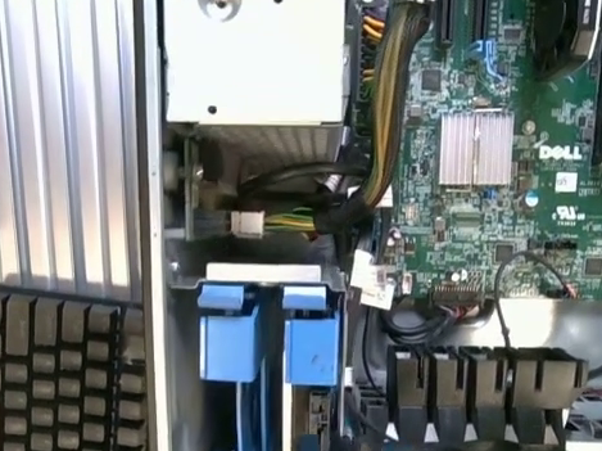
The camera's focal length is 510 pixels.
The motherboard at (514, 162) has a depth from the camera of 316 millimetres.
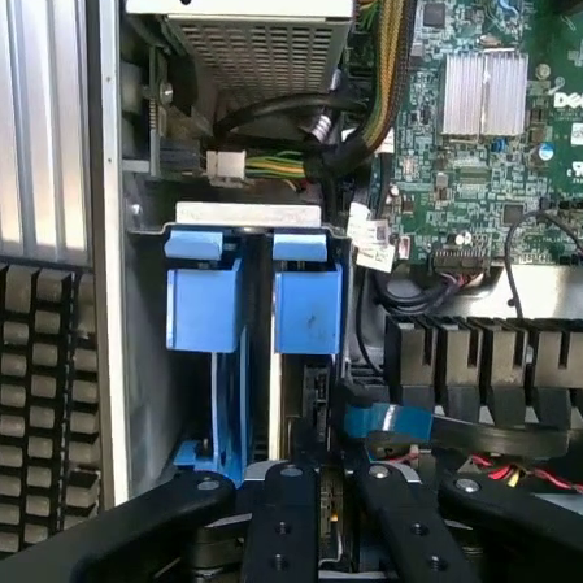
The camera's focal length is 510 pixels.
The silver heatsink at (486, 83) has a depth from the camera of 274 millimetres.
